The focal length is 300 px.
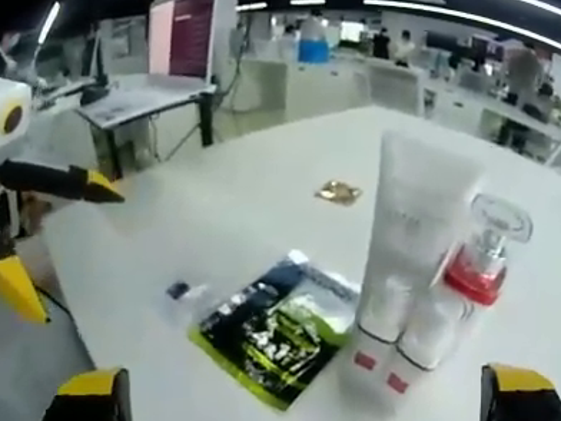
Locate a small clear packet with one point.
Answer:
[185,295]

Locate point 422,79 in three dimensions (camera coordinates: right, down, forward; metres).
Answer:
(0.873, -0.852, 1.647)

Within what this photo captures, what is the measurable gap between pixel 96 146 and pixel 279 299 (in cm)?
187.2

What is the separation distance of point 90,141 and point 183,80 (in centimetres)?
132.1

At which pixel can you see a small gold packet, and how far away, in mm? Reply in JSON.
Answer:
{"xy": [339, 191], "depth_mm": 498}

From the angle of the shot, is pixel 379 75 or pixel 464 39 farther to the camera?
pixel 464 39

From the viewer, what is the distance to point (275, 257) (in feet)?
1.17

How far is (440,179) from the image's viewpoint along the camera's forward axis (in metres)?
0.15

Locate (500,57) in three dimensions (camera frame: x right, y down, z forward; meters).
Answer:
(3.281, -2.485, 3.350)

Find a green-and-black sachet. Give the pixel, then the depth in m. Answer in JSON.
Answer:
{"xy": [275, 331], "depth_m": 0.261}

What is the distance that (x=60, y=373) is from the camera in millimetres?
209

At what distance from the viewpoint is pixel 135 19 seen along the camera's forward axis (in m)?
4.19

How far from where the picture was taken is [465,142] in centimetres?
81.4

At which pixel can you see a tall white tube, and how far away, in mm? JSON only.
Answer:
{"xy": [410, 231], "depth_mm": 166}

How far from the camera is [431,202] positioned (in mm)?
153

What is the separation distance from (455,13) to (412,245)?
5.81 metres

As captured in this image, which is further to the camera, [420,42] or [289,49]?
[420,42]

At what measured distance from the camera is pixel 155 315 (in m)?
0.28

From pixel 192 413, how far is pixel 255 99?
3.88 meters

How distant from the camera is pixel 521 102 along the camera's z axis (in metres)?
2.58

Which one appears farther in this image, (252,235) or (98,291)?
(252,235)
